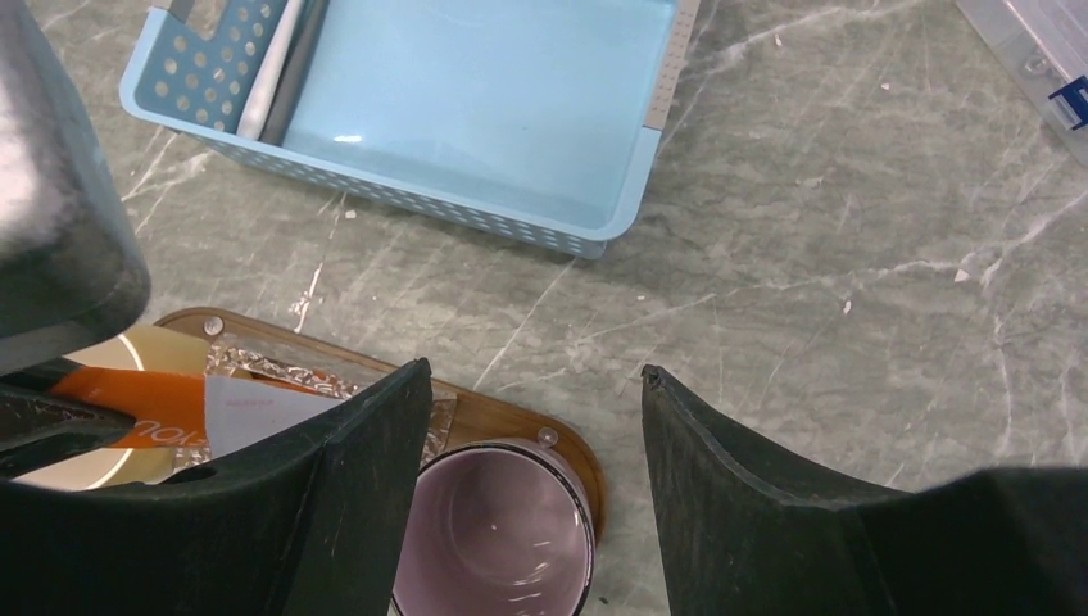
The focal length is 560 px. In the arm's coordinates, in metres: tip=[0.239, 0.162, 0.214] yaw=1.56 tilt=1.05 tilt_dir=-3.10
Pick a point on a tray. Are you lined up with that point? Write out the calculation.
Tray: pixel (489, 417)
Going straight down, the gripper lands at: (576, 392)
Gap right in the image ≈ -0.049 m
Gap up in the image ≈ -0.015 m
Image right, in the arm's axes = (cos(yaw), sin(yaw)) = (cos(1.56), sin(1.56)) = (0.011, 1.000)
Image up, in the arm's axes = (-sin(yaw), cos(yaw)) = (-1.000, 0.011)
Move = gap right × image right + gap up × image up = -0.049 × (0.011, 1.000) + (-0.015) × (-1.000, 0.011) = (0.014, -0.049) m
Target = tip + move = (0.239, 0.162) + (0.014, -0.049) = (0.253, 0.113) m
Distance to move = √(0.014² + (-0.049)²) = 0.051 m
Lined up (within 0.02 m)? 0.051 ≥ 0.02, so no
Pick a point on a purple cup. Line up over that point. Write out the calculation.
Purple cup: pixel (501, 551)
Going straight down, the gripper lands at: (576, 392)
Gap right in the image ≈ -0.040 m
Gap up in the image ≈ -0.086 m
Image right, in the arm's axes = (cos(yaw), sin(yaw)) = (cos(1.56), sin(1.56)) = (0.011, 1.000)
Image up, in the arm's axes = (-sin(yaw), cos(yaw)) = (-1.000, 0.011)
Move = gap right × image right + gap up × image up = -0.040 × (0.011, 1.000) + (-0.086) × (-1.000, 0.011) = (0.086, -0.041) m
Target = tip + move = (0.239, 0.162) + (0.086, -0.041) = (0.325, 0.121) m
Distance to move = √(0.086² + (-0.041)²) = 0.095 m
Lined up already (within 0.02 m)? 0.095 ≥ 0.02, so no
